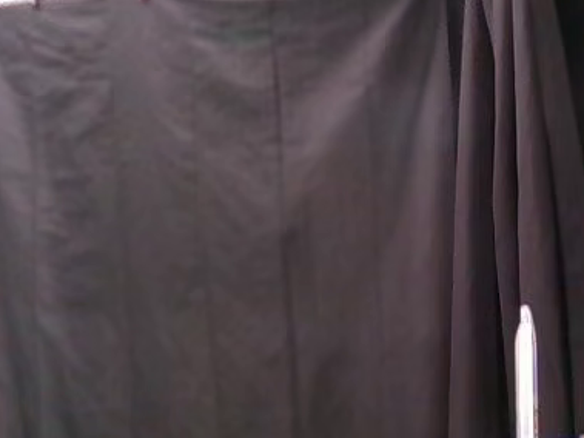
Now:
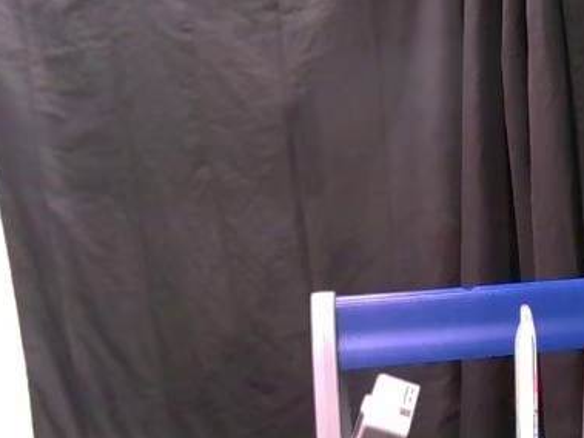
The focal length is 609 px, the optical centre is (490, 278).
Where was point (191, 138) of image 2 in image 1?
[188, 260]
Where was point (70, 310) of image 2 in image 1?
[48, 429]
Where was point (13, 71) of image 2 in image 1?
[20, 192]
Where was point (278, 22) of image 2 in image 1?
[280, 155]
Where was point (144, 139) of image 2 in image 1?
[141, 260]
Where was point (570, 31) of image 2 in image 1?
[558, 181]
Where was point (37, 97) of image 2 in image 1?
[40, 217]
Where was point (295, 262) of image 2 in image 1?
[283, 386]
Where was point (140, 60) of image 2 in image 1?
[145, 186]
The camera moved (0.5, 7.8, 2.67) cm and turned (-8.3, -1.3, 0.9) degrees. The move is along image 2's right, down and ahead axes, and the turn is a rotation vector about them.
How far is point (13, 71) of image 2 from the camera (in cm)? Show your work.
Match in image 1: (20, 192)
Lens distortion: too large to triangulate
Depth ≈ 129.6 cm
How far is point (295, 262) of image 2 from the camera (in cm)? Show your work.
Match in image 1: (283, 386)
Lens distortion: small
Without the rotation = (283, 386) rotated by (8.3, 1.3, -0.9) degrees = (302, 299)
Shift in y = 299 - 262 = 37 px
Pixels from centre = 299 - 278 = 21 px
Depth = (focal length · move down - pixels from centre · move ahead) / shift = (609 · 7.8 - 21 · 2.67) / 37 = (4750.2 - 56.07) / 37 = 4694.13 / 37 = 126.9 cm
